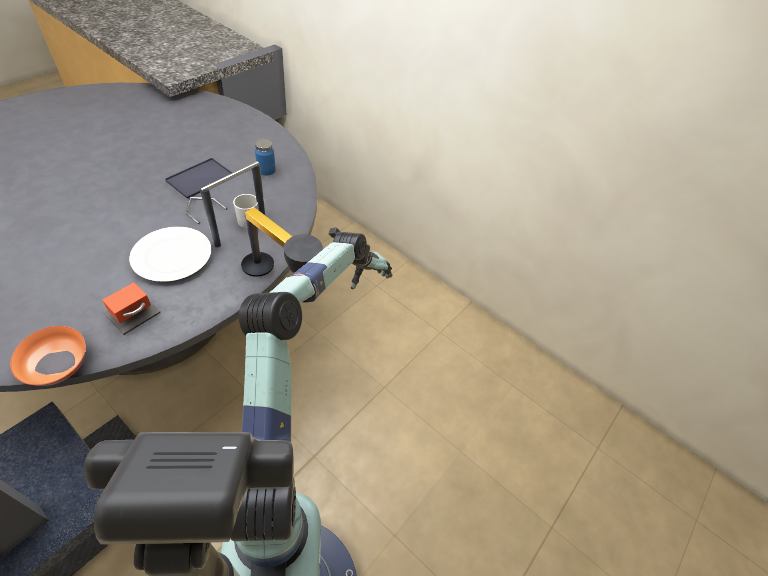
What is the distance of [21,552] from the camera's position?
4.199 ft

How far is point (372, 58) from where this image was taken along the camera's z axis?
2.186 meters

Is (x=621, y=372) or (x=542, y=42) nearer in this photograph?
(x=542, y=42)

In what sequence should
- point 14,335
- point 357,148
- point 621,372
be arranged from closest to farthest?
point 14,335 → point 621,372 → point 357,148

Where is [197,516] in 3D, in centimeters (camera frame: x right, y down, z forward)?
(-14.2, 17.4, 36.0)

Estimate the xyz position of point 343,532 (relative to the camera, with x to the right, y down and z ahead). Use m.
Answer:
(-0.156, 0.939, 1.816)

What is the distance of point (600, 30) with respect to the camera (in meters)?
1.512

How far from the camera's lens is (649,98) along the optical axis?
4.997ft

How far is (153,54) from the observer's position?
2374 millimetres

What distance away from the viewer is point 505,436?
7.009 feet

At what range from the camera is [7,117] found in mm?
2047

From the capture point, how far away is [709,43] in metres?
1.349

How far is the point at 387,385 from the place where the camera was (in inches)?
88.44

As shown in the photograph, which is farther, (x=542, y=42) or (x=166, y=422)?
(x=166, y=422)

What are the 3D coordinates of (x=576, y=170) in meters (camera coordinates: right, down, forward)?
(0.741, -0.452, 1.819)

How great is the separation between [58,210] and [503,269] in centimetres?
189.4

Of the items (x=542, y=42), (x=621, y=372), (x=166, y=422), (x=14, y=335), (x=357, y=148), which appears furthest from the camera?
(x=357, y=148)

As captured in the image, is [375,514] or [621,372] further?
[621,372]

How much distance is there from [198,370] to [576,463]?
5.777 ft

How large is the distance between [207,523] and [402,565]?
1.654m

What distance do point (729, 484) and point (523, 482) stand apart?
0.940 m

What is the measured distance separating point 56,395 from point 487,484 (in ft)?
6.222

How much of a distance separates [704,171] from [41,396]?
2.710 m
